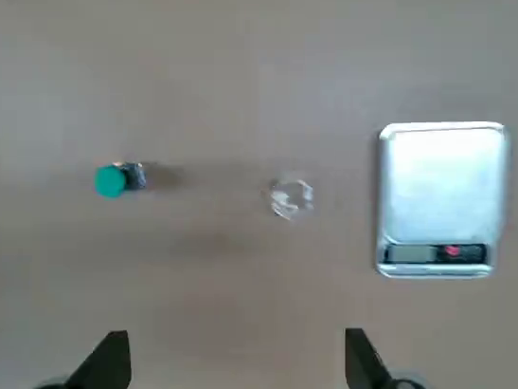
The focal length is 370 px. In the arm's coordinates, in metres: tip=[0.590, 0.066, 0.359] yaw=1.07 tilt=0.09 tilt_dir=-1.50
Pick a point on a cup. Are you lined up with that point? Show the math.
Cup: at (290, 198)
Where the gripper would land: (275, 199)
Error right in the image ≈ 0.020 m
Error up in the image ≈ 0.002 m
Image right, in the arm's axes = (cos(yaw), sin(yaw)) = (cos(1.07), sin(1.07)) = (0.480, 0.877)
Image up, in the arm's axes = (-sin(yaw), cos(yaw)) = (-0.877, 0.480)
Move = error right × image right + error up × image up = 0.020 × (0.480, 0.877) + 0.002 × (-0.877, 0.480) = (0.008, 0.018) m
New position = tip + move = (0.590, 0.066) + (0.008, 0.018) = (0.598, 0.084) m
Distance to move = √(0.008² + 0.018²) = 0.01970 m
Lined up (within 0.02 m)? 0.01970 < 0.02, so yes
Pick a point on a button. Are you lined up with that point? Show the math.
Button: at (115, 181)
Where the gripper would land: (275, 199)
Error right in the image ≈ -0.188 m
Error up in the image ≈ 0.034 m
Image right, in the arm's axes = (cos(yaw), sin(yaw)) = (cos(1.07), sin(1.07)) = (0.480, 0.877)
Image up, in the arm's axes = (-sin(yaw), cos(yaw)) = (-0.877, 0.480)
Move = error right × image right + error up × image up = -0.188 × (0.480, 0.877) + 0.034 × (-0.877, 0.480) = (-0.120, -0.149) m
New position = tip + move = (0.590, 0.066) + (-0.120, -0.149) = (0.470, -0.083) m
Distance to move = √((-0.120)² + (-0.149)²) = 0.191 m
Lined up (within 0.02 m)? 0.191 ≥ 0.02, so no
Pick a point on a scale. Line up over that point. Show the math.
Scale: at (441, 198)
Where the gripper would land: (275, 199)
Error right in the image ≈ 0.210 m
Error up in the image ≈ 0.006 m
Image right, in the arm's axes = (cos(yaw), sin(yaw)) = (cos(1.07), sin(1.07)) = (0.480, 0.877)
Image up, in the arm's axes = (-sin(yaw), cos(yaw)) = (-0.877, 0.480)
Move = error right × image right + error up × image up = 0.210 × (0.480, 0.877) + 0.006 × (-0.877, 0.480) = (0.096, 0.187) m
New position = tip + move = (0.590, 0.066) + (0.096, 0.187) = (0.686, 0.253) m
Distance to move = √(0.096² + 0.187²) = 0.210 m
Already lined up (within 0.02 m)? 0.210 ≥ 0.02, so no
